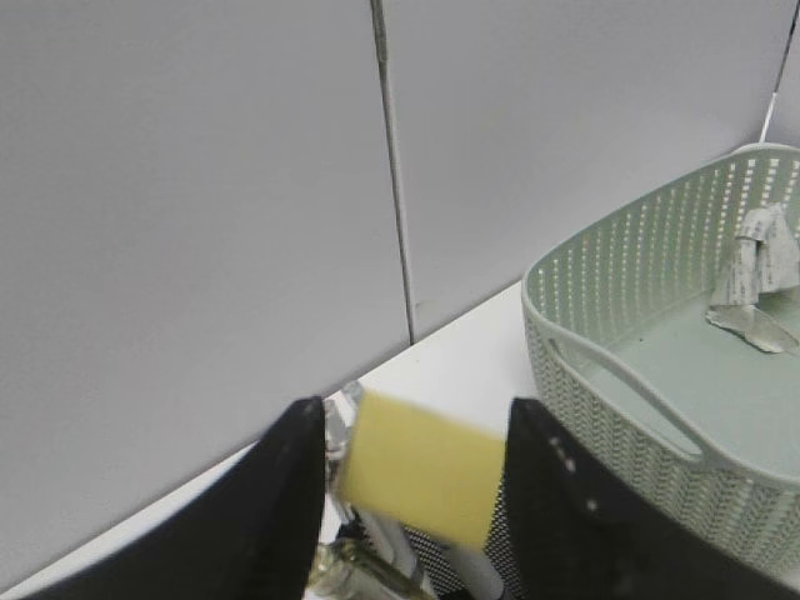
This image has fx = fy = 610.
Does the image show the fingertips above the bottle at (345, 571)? Yes
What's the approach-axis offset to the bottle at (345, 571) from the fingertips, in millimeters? 28 millimeters
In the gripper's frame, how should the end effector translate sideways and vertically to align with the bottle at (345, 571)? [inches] Left 0.7 inches, down 2.5 inches
